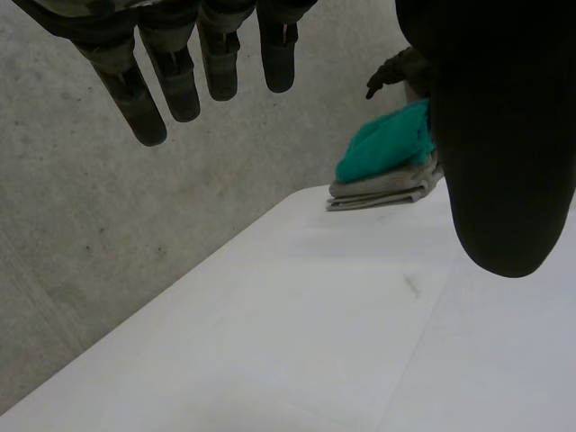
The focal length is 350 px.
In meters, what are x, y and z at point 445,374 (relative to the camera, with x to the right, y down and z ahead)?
(0.127, 0.126, 0.284)

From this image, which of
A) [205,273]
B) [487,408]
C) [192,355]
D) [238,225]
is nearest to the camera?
[487,408]

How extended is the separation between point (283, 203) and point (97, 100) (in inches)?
19.26

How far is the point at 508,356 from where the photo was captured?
277 millimetres

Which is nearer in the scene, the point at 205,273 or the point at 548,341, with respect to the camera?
the point at 548,341

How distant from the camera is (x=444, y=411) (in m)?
0.26

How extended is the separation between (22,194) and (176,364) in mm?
381

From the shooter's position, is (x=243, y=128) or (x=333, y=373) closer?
(x=333, y=373)

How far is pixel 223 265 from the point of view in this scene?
71.3cm

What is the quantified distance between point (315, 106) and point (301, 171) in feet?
0.77

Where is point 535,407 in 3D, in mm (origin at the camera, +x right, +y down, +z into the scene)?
(165, 126, 235)

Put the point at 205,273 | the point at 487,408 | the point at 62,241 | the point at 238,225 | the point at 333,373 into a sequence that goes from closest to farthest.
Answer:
1. the point at 487,408
2. the point at 333,373
3. the point at 62,241
4. the point at 205,273
5. the point at 238,225

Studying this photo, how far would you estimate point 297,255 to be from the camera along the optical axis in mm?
609

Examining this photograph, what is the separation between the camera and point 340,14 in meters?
1.28

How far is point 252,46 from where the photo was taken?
0.95 m

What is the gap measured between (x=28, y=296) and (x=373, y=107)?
1271 millimetres

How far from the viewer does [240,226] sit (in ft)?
2.89

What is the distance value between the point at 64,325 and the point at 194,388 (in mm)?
340

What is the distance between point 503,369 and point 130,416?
378 mm

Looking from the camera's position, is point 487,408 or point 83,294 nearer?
point 487,408

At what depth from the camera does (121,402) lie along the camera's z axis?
42.2cm

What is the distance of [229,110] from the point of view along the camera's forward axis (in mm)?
880

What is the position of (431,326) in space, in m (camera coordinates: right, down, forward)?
(0.138, 0.104, 0.340)
